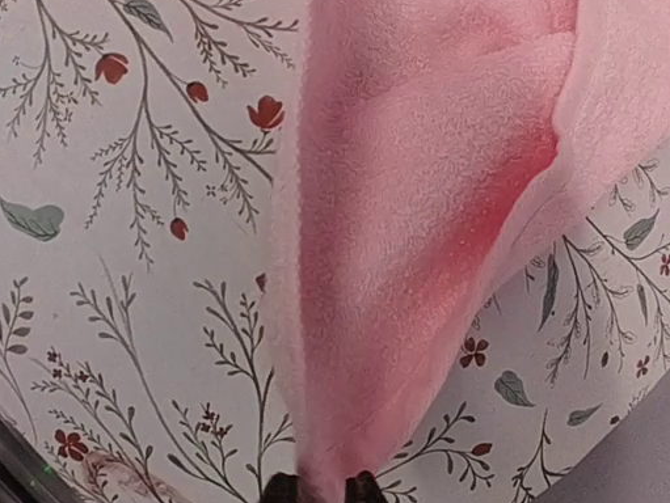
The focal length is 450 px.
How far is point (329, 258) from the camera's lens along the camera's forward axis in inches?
6.13

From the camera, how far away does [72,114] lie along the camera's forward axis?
130 millimetres

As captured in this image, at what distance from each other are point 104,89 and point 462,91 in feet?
0.41

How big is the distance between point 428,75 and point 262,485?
17.4 centimetres

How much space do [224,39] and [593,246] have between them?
18.4 centimetres

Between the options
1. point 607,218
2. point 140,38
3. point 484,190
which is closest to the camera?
point 140,38

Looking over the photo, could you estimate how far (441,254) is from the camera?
16.0 centimetres

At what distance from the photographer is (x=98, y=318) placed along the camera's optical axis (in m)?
0.14

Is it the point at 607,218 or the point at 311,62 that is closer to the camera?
the point at 311,62

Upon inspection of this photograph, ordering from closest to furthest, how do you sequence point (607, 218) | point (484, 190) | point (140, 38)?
point (140, 38) < point (484, 190) < point (607, 218)

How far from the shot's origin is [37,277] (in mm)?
134

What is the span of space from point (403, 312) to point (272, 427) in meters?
0.07

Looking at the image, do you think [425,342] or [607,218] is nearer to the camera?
[425,342]

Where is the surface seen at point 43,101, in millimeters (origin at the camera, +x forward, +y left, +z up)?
(126, 100, 53)

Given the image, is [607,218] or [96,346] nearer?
[96,346]

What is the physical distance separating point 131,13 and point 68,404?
0.15 m

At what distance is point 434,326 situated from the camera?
16.5 cm

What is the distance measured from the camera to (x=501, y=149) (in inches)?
6.09

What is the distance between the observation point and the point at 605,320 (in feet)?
0.66

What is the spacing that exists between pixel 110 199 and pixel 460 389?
0.522ft

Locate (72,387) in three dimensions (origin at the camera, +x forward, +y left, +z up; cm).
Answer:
(14.3, 9.8, -5.1)

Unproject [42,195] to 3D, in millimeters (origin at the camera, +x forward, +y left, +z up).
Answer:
(131, 101, 20)

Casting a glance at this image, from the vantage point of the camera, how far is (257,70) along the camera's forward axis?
0.471 feet
